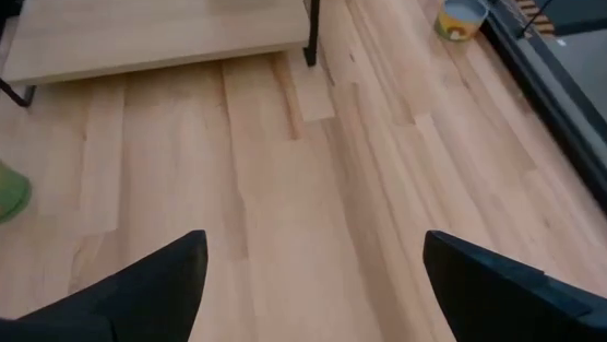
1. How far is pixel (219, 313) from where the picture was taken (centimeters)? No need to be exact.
It's roughly 34 cm from the lens.
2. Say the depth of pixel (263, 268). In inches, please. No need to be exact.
That's 14 in.
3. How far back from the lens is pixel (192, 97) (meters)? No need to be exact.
About 0.48 m from the camera.
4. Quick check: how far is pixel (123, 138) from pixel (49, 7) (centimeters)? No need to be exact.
Straight line: 24 cm.
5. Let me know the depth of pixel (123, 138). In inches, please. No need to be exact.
Somewhere near 17 in.
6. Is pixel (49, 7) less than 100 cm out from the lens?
Yes.
